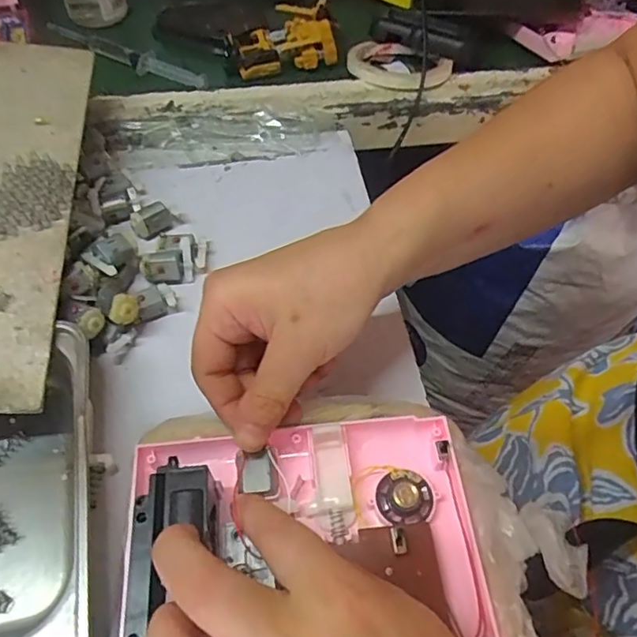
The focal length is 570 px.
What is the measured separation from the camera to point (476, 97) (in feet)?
1.725

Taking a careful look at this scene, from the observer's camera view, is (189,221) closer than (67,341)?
No

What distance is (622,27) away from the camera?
1.885 ft

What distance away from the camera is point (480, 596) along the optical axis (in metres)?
0.262

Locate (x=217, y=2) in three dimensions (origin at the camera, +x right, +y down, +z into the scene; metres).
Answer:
(-0.109, -0.342, 0.618)

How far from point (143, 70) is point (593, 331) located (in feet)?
1.948

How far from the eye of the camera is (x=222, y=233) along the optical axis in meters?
0.444

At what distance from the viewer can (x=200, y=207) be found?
456 millimetres

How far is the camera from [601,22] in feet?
1.898

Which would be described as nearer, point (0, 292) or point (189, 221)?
point (0, 292)

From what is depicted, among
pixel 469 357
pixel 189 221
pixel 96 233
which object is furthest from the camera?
pixel 469 357

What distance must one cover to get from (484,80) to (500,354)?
36.3 cm

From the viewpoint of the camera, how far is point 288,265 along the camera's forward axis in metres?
0.273

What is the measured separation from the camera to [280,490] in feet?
0.917

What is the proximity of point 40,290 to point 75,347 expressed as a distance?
0.144 ft

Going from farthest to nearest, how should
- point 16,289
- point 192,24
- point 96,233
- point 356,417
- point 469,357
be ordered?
1. point 469,357
2. point 192,24
3. point 96,233
4. point 16,289
5. point 356,417

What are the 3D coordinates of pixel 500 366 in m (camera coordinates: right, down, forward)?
(0.251, 0.066, 0.782)

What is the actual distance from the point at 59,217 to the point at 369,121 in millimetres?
287

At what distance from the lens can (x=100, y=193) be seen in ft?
1.414

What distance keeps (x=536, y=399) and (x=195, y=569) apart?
33.0 centimetres

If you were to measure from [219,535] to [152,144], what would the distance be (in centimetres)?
34.9

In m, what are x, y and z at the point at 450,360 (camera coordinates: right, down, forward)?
(0.192, 0.061, 0.829)

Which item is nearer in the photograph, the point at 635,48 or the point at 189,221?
the point at 635,48
